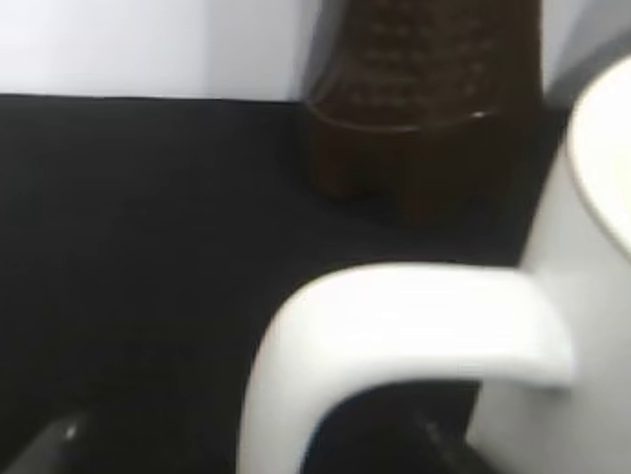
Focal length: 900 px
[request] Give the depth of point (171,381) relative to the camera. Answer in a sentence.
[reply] It's 17.0 cm away.
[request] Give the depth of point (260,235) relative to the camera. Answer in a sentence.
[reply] It's 21.0 cm away.
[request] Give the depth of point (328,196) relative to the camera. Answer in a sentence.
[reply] It's 22.7 cm away.
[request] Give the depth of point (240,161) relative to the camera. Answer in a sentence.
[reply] It's 23.7 cm away.
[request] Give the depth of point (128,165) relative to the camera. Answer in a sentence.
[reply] It's 23.2 cm away.
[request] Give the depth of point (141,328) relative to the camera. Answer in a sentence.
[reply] It's 18.1 cm away.
